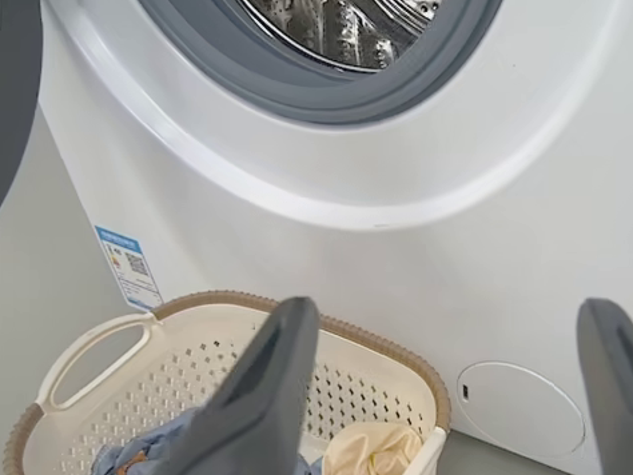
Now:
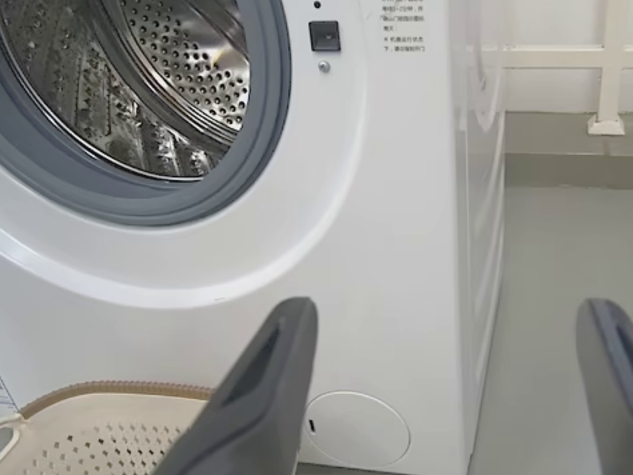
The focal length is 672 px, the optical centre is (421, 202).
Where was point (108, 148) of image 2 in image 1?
[286, 25]
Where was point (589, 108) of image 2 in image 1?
out of view
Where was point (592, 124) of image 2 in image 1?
out of view
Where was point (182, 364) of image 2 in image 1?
[332, 290]
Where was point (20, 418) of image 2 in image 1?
[153, 318]
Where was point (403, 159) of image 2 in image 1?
out of view
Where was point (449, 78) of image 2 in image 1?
out of view
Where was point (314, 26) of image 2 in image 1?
out of view
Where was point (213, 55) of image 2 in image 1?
out of view
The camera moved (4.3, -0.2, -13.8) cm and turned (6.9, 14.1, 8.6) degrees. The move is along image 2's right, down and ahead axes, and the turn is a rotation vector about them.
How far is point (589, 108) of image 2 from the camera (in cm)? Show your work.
Match in image 1: out of view, so can't triangulate
Depth by eye ~ 136.3 cm
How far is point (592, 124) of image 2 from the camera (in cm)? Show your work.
Match in image 1: out of view, so can't triangulate
Depth by eye ~ 130.0 cm
